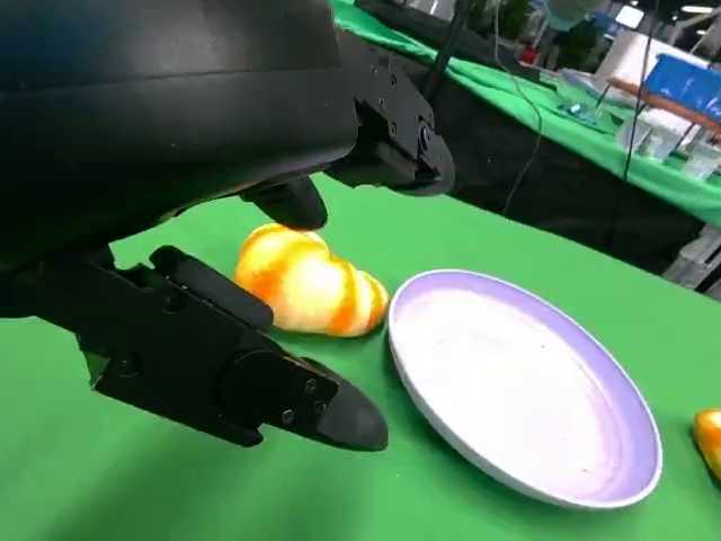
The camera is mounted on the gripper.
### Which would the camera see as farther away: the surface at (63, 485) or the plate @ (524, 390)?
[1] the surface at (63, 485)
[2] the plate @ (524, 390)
2

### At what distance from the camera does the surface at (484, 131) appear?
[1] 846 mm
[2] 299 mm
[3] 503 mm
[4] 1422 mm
1

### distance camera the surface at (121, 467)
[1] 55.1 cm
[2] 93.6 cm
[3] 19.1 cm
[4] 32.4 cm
3

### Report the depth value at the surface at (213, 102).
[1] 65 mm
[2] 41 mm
1

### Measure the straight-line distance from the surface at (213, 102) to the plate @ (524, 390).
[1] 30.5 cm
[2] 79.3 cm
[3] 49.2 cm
1

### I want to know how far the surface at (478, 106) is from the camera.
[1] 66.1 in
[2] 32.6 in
2

